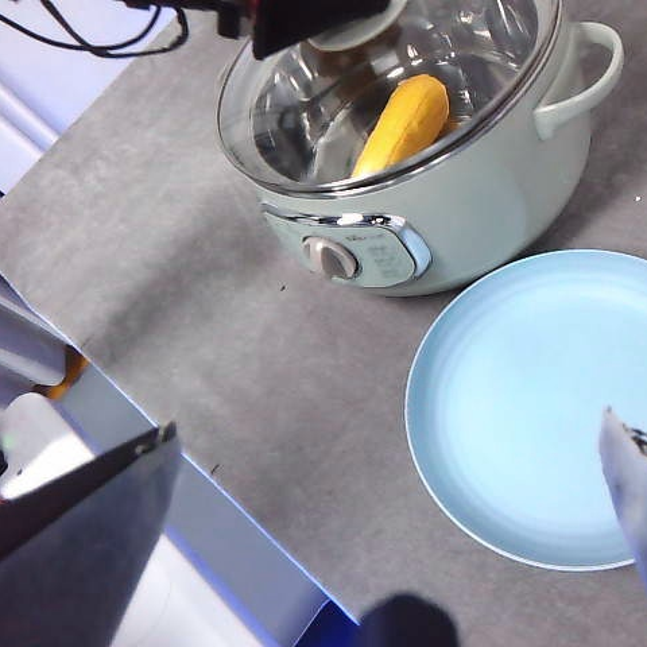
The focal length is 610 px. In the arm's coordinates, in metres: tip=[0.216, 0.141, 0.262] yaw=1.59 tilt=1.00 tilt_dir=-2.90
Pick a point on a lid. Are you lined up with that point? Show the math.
Lid: at (480, 54)
Going straight down, the gripper lands at: (541, 614)
Error right in the image: about 0.013 m (measured parallel to the ground, though from here the point appears left of the landing spot)
Error up in the image: about 0.384 m
Image right, in the arm's axes = (cos(yaw), sin(yaw)) = (cos(1.59), sin(1.59)) = (-0.019, 1.000)
Image up, in the arm's axes = (-sin(yaw), cos(yaw)) = (-1.000, -0.019)
Move = error right * image right + error up * image up = 0.013 * (-0.019, 1.000) + 0.384 * (-1.000, -0.019) = (-0.384, 0.006) m
Target = tip + move = (0.216, 0.141) + (-0.384, 0.006) = (-0.168, 0.147) m
Length of the move = sqrt((-0.384)^2 + 0.006^2) = 0.384 m
Lined up (within 0.02 m)? 0.384 >= 0.02, so no
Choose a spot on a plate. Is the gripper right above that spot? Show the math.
Plate: at (582, 406)
Going straight down, the gripper lands at: (541, 614)
Error right in the image: about 0.042 m
Error up in the image: about 0.113 m
Image right, in the arm's axes = (cos(yaw), sin(yaw)) = (cos(1.59), sin(1.59)) = (-0.019, 1.000)
Image up, in the arm's axes = (-sin(yaw), cos(yaw)) = (-1.000, -0.019)
Move = error right * image right + error up * image up = 0.042 * (-0.019, 1.000) + 0.113 * (-1.000, -0.019) = (-0.114, 0.040) m
Target = tip + move = (0.216, 0.141) + (-0.114, 0.040) = (0.102, 0.181) m
Length of the move = sqrt((-0.114)^2 + 0.040^2) = 0.121 m
Lined up (within 0.02 m)? 0.121 >= 0.02, so no
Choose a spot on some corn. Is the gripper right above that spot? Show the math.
Corn: at (403, 121)
Going straight down, the gripper lands at: (541, 614)
Error right in the image: about -0.046 m
Error up in the image: about 0.313 m
Image right, in the arm's axes = (cos(yaw), sin(yaw)) = (cos(1.59), sin(1.59)) = (-0.019, 1.000)
Image up, in the arm's axes = (-sin(yaw), cos(yaw)) = (-1.000, -0.019)
Move = error right * image right + error up * image up = -0.046 * (-0.019, 1.000) + 0.313 * (-1.000, -0.019) = (-0.312, -0.052) m
Target = tip + move = (0.216, 0.141) + (-0.312, -0.052) = (-0.096, 0.089) m
Length of the move = sqrt((-0.312)^2 + (-0.052)^2) = 0.316 m
Lined up (within 0.02 m)? 0.316 >= 0.02, so no
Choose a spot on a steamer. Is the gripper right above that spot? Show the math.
Steamer: at (492, 175)
Going straight down, the gripper lands at: (541, 614)
Error right in the image: about 0.014 m (measured parallel to the ground, though from here the point appears left of the landing spot)
Error up in the image: about 0.219 m
Image right, in the arm's axes = (cos(yaw), sin(yaw)) = (cos(1.59), sin(1.59)) = (-0.019, 1.000)
Image up, in the arm's axes = (-sin(yaw), cos(yaw)) = (-1.000, -0.019)
Move = error right * image right + error up * image up = 0.014 * (-0.019, 1.000) + 0.219 * (-1.000, -0.019) = (-0.219, 0.010) m
Target = tip + move = (0.216, 0.141) + (-0.219, 0.010) = (-0.003, 0.151) m
Length of the move = sqrt((-0.219)^2 + 0.010^2) = 0.219 m
Lined up (within 0.02 m)? 0.219 >= 0.02, so no
